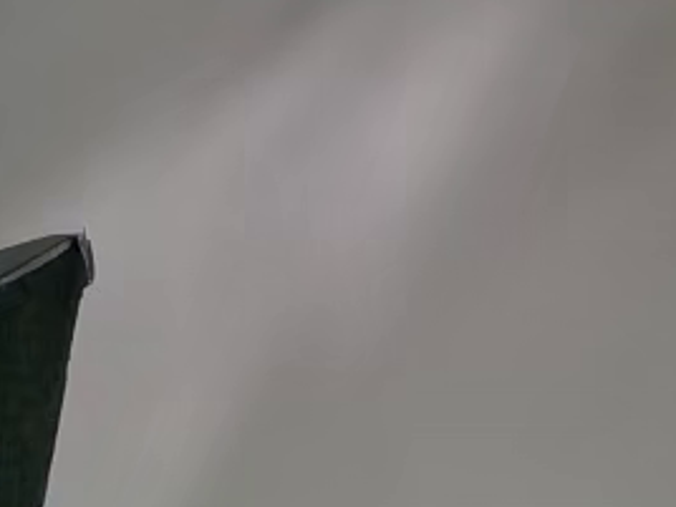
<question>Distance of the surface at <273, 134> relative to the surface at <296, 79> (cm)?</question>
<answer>around 1.4cm</answer>
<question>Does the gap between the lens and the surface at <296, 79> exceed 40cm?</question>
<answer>no</answer>
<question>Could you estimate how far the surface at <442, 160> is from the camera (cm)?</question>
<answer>around 18.8cm</answer>
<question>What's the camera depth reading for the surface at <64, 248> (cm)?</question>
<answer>around 9.7cm</answer>
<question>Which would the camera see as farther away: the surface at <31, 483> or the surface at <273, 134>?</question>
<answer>the surface at <273, 134></answer>
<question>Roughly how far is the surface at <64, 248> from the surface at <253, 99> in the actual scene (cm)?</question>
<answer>around 10.4cm</answer>
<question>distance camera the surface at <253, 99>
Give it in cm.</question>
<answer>around 19.7cm</answer>
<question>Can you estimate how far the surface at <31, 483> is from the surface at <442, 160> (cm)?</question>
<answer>around 11.7cm</answer>
